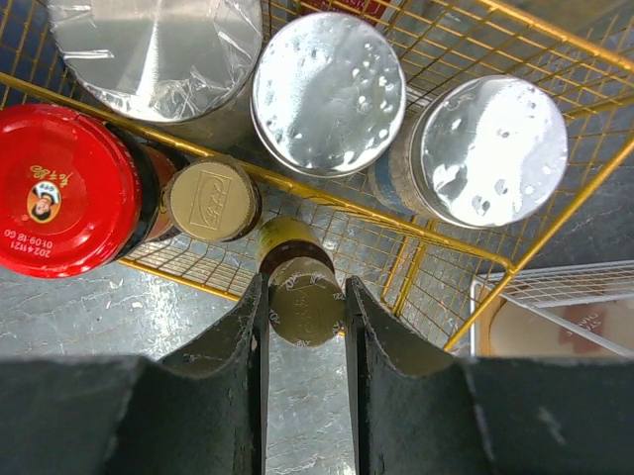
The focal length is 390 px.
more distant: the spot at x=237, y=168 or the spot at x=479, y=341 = spot at x=479, y=341
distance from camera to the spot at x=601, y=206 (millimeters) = 352
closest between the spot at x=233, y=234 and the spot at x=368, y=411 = spot at x=368, y=411
